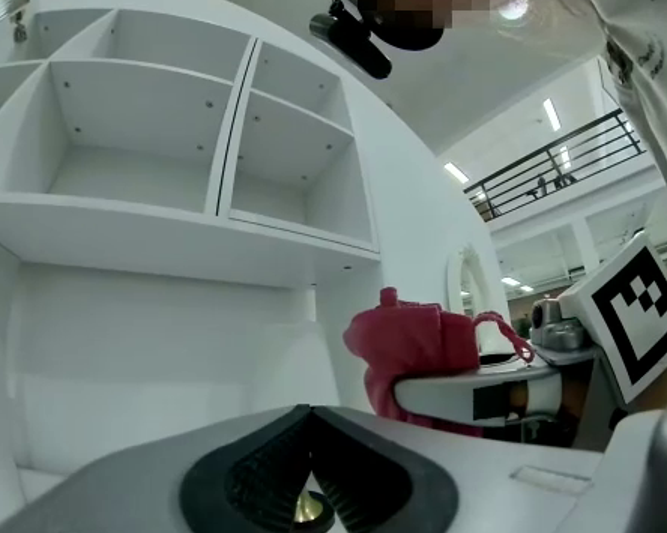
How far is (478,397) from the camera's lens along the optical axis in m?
0.10

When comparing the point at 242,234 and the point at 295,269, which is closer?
the point at 242,234

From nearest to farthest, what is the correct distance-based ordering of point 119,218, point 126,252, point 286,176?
point 119,218 → point 126,252 → point 286,176

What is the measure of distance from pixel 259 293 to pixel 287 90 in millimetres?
636

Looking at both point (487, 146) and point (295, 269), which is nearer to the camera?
point (295, 269)

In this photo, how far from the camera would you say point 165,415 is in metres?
0.31

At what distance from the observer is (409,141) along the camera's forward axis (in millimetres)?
1397

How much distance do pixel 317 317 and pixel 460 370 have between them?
0.44 meters

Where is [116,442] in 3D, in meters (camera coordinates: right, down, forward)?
(-0.405, 0.323, 0.233)

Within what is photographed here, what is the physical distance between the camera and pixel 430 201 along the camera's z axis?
1229 millimetres

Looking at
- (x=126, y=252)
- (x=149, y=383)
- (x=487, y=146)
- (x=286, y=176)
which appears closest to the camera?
(x=126, y=252)

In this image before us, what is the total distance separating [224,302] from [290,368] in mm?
237

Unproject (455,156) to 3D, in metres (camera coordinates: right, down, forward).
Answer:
(2.905, -2.629, 4.978)

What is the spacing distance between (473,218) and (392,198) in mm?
1123

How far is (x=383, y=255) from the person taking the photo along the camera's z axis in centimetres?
41.9

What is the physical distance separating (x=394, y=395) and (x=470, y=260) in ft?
4.28

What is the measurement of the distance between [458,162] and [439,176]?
4707mm

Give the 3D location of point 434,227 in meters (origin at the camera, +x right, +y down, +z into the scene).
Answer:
(0.525, -0.208, 1.153)

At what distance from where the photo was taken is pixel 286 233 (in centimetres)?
30.2

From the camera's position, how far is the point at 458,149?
4764 millimetres

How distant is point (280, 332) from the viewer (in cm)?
32.5

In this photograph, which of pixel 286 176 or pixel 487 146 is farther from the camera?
pixel 487 146

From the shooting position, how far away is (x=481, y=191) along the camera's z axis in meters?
3.68
